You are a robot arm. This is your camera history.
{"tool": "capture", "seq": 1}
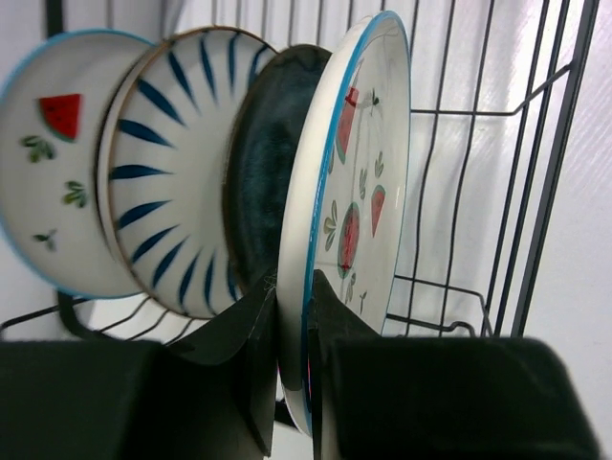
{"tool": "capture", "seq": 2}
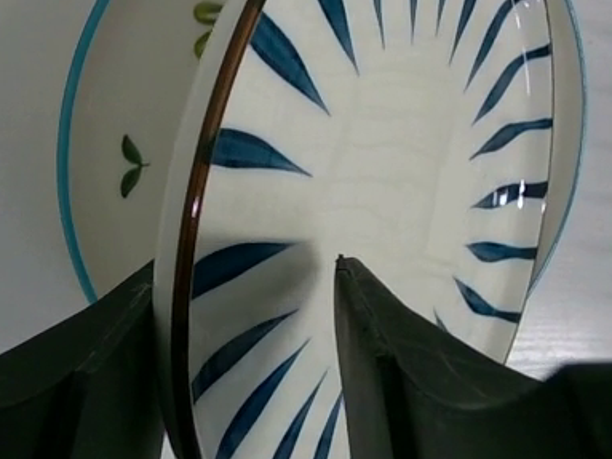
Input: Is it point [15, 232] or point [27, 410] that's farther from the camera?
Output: Point [15, 232] sits farther back.
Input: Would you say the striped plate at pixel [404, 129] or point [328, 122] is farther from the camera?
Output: The striped plate at pixel [404, 129] lies farther out.
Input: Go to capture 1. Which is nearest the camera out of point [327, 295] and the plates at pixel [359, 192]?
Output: Point [327, 295] is the nearer one.
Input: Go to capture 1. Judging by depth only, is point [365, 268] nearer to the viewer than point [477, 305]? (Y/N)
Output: Y
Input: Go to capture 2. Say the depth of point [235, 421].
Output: The depth is 14.8 centimeters.
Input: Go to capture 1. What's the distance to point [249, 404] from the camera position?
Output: Estimated at 7.6 centimeters.
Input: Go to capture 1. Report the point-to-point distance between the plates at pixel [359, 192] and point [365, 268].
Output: approx 5.5 centimeters
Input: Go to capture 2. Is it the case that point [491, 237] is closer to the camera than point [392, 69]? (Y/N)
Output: N
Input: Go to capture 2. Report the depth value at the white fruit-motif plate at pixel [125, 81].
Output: Somewhere near 19.1 centimeters.
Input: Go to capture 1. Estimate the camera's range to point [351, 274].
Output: It's about 21.1 centimeters away.
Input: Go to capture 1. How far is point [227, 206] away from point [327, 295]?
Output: 11.8 centimeters
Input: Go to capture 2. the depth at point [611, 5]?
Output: The camera is 27.5 centimeters from point [611, 5].
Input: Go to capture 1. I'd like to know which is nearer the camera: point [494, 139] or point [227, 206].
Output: Point [227, 206] is closer to the camera.
